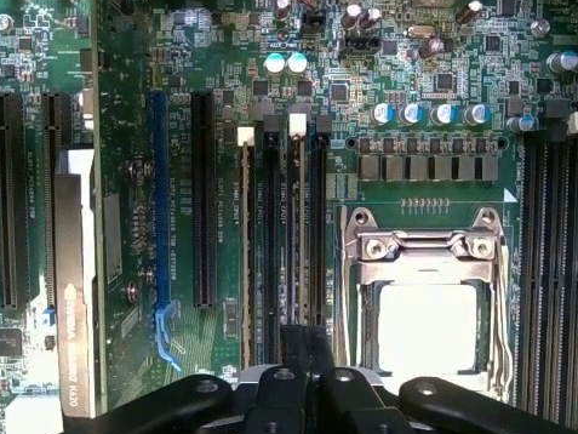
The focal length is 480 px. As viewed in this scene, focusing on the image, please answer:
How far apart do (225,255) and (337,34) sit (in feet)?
0.347

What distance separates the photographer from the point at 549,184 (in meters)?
0.212

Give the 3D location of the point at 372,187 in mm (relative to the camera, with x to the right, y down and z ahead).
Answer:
(36, -13, 208)

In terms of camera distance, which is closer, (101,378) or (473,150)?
(101,378)

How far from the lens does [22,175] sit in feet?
0.640

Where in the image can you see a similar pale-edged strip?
(245, 249)

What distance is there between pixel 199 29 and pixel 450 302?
158 millimetres

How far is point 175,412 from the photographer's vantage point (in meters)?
0.094

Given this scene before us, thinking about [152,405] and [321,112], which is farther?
[321,112]

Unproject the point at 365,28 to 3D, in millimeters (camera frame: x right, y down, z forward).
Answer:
(32, -80, 199)

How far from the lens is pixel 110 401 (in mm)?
145

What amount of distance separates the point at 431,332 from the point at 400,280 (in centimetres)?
2.7

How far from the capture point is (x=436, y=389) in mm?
108

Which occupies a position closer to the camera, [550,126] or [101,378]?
[101,378]

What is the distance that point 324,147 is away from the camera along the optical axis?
20.0cm

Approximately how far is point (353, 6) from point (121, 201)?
0.119m

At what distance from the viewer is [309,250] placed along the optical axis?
207 millimetres

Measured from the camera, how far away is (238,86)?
0.656 ft

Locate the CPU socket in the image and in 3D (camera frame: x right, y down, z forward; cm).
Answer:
(425, 309), at (5.9, 4.0, 20.9)
